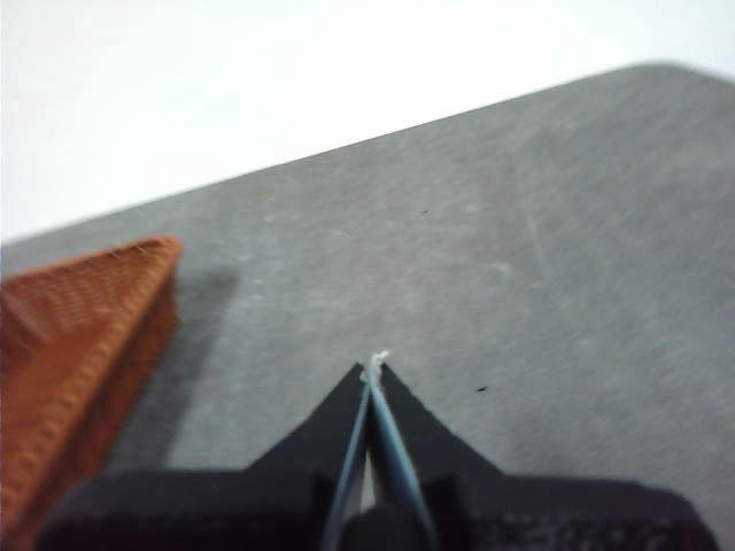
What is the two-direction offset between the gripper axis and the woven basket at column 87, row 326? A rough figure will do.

Left: 26 cm, then down: 14 cm.

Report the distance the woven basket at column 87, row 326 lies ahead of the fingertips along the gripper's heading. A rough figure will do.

30 cm.

